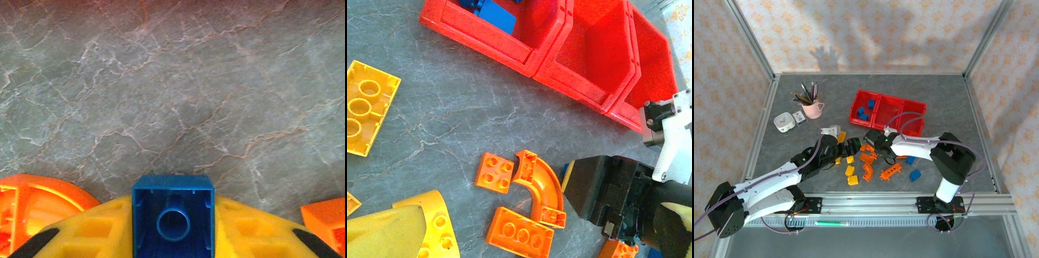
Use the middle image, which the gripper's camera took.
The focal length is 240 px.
In the gripper's camera frame: up or down to point at the yellow brick seen at 436,230? Answer in a sentence.
I'd say down.
Follow the gripper's pointing line: does it get within 2 cm of the red bins seen at 585,88? True or false?
False.
Quick one: lateral offset from the jaws to the yellow brick seen at 436,230? No need to be exact. Tell me briefly.
7 cm left, approximately.
Question for the scene: gripper goes 12 cm ahead in its facing direction — is the red bins seen at 585,88 still beyond it? True or false?
True.
